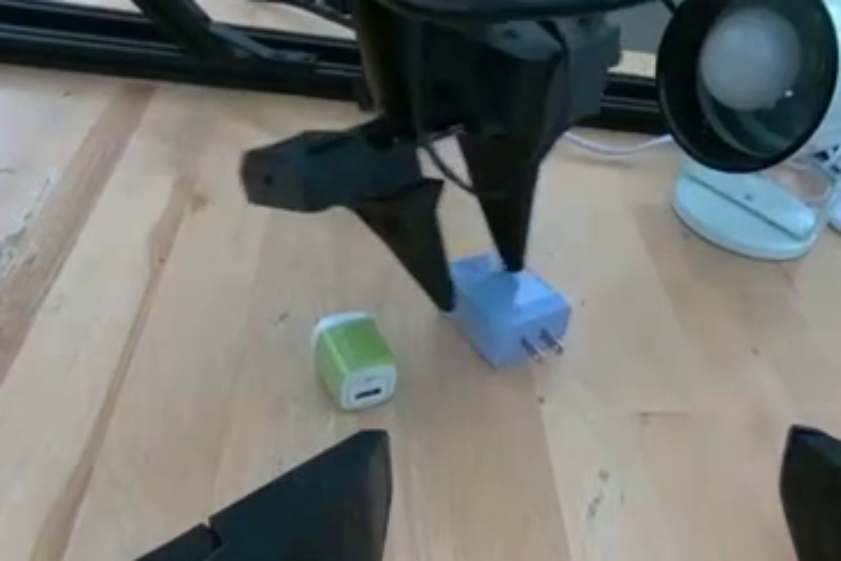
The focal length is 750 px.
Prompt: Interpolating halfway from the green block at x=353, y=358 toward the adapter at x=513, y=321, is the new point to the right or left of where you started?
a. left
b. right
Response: b

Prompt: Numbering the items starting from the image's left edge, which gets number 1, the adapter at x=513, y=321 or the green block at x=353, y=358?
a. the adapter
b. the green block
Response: b

